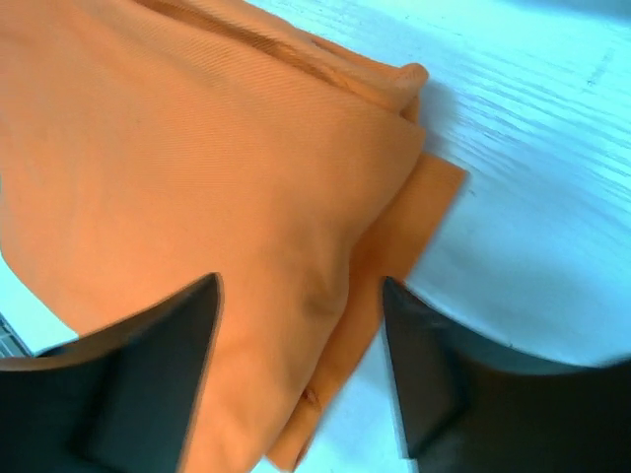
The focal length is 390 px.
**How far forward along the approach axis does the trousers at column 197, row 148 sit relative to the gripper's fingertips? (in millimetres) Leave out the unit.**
78

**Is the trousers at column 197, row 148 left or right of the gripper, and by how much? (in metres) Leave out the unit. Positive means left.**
0.054

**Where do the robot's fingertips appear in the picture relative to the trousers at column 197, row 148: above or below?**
below

